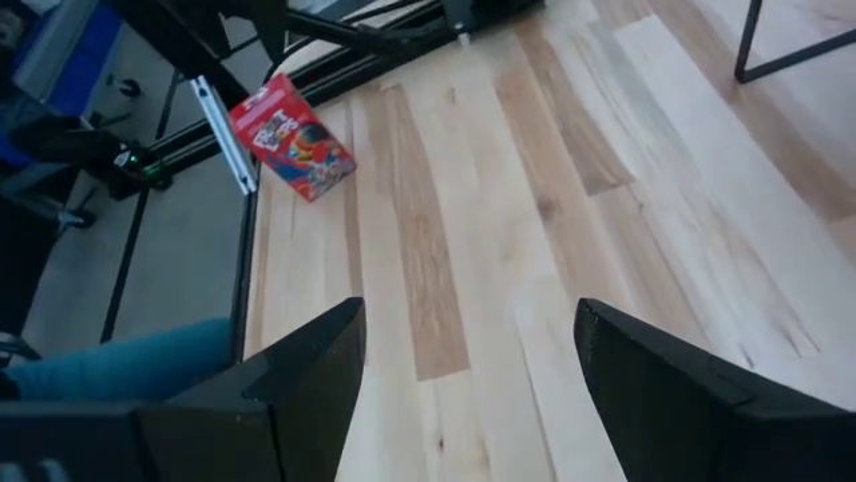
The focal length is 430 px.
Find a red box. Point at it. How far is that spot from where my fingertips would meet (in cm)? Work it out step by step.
Where the fingertips would meet: at (473, 318), depth ≈ 10.9 cm
Red box: at (292, 137), depth ≈ 43.8 cm
Ahead = object depth - fingertip depth = 43.8 - 10.9 = 32.9 cm
Right of the fingertips ≈ -15.2 cm
Down from the fingertips ≈ -12.7 cm
Distance = √(ahead² + right² + down²) = √(32.9² + (-15.2)² + (-12.7)²) = 38.4 cm
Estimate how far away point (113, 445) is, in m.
0.036
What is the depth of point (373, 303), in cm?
40.6
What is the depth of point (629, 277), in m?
0.326
